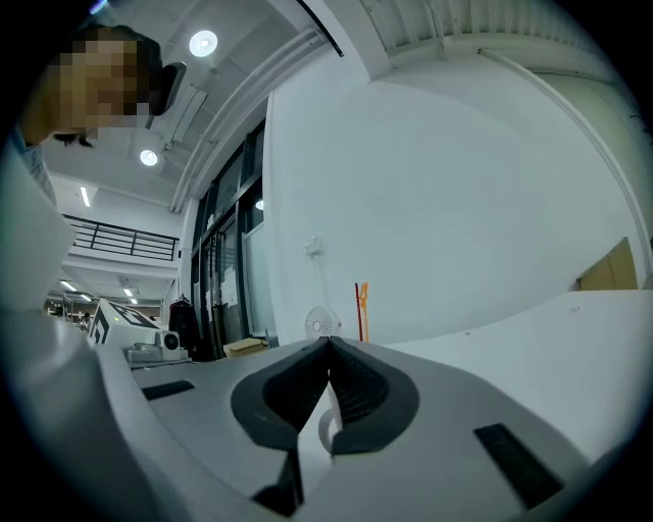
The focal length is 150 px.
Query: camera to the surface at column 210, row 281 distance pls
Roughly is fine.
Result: About 207 centimeters
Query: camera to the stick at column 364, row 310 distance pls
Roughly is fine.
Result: About 62 centimeters
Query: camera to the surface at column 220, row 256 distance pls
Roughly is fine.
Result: About 213 centimeters
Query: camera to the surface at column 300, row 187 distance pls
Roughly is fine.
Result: About 92 centimeters
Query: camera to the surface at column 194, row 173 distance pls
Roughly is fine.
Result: About 301 centimeters
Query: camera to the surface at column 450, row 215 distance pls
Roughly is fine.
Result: About 48 centimeters
